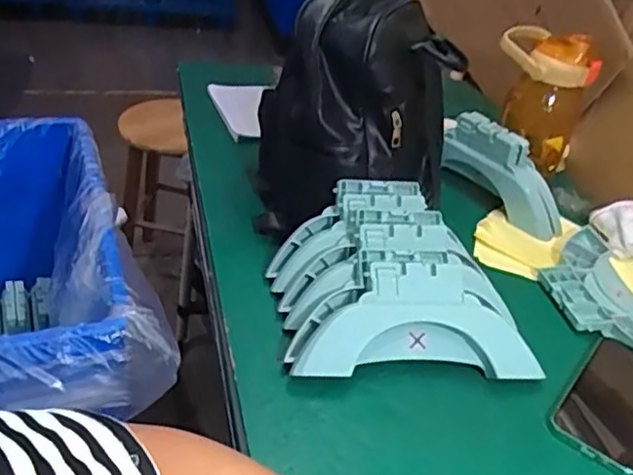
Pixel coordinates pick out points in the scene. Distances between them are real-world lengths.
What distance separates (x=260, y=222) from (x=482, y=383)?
1.050ft

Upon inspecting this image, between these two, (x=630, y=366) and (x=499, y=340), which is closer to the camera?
(x=499, y=340)

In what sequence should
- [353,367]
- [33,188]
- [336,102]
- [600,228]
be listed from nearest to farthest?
[353,367] → [336,102] → [600,228] → [33,188]

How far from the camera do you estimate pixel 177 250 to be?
188.6 cm

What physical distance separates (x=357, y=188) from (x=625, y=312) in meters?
0.334

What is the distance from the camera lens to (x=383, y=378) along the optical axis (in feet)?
2.131

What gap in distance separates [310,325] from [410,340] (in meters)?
0.100

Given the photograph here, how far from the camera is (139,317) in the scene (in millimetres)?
713

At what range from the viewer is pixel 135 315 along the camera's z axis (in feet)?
2.332

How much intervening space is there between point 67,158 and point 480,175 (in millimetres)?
658

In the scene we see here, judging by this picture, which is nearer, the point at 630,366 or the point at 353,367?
the point at 353,367

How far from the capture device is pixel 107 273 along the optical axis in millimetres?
738

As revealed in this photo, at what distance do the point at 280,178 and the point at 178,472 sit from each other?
1.856 feet

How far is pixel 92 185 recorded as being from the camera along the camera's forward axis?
89.9 centimetres

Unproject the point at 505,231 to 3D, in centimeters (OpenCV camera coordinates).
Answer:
(25.5, -0.9, 92.0)

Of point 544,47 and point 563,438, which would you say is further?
point 544,47

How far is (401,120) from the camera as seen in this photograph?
0.783 metres

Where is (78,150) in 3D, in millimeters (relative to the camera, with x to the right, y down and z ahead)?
(-376, -137, 986)

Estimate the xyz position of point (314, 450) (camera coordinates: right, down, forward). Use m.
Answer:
(-0.003, 0.194, 0.599)

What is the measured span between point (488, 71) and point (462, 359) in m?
0.857

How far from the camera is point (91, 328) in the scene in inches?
26.57

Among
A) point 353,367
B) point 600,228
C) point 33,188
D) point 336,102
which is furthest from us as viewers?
point 33,188

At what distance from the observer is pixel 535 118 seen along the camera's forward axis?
3.143 ft
